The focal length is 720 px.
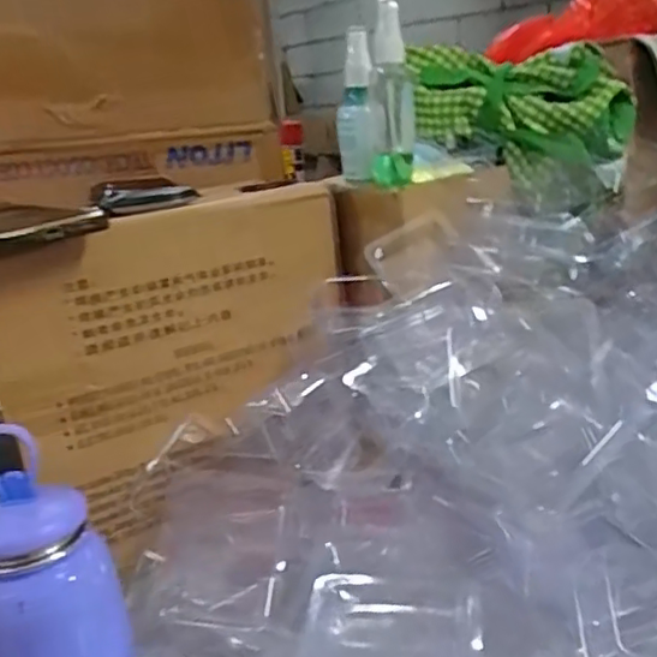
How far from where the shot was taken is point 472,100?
0.653 m

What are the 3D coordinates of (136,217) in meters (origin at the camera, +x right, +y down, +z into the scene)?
(-0.138, -0.079, 0.532)

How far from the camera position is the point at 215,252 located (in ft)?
1.836

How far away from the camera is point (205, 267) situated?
0.558m

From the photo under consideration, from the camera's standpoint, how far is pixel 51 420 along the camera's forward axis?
1.688 ft

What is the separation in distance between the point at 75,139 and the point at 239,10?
0.705 feet

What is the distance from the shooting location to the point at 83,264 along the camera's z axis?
19.92 inches

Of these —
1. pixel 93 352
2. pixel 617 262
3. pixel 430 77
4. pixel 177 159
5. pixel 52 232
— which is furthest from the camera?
pixel 177 159

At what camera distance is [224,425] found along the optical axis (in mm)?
578

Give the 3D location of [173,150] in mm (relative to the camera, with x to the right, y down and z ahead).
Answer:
(-161, -186, 774)

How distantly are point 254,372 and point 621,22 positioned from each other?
534 millimetres

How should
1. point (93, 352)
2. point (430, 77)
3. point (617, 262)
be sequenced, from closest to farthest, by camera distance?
point (93, 352), point (617, 262), point (430, 77)

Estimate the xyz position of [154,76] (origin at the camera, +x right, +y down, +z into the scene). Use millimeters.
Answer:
(-169, -246, 726)

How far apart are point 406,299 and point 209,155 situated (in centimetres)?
35.8

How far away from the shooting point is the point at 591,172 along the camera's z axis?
23.80 inches

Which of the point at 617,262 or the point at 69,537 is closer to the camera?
the point at 69,537

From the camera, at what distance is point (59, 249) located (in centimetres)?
49.4

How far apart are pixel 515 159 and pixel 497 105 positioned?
6.1 cm

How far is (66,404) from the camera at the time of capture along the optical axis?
0.520 m

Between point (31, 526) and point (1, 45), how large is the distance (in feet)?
1.746

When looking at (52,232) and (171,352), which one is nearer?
(52,232)

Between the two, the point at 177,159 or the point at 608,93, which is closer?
the point at 608,93
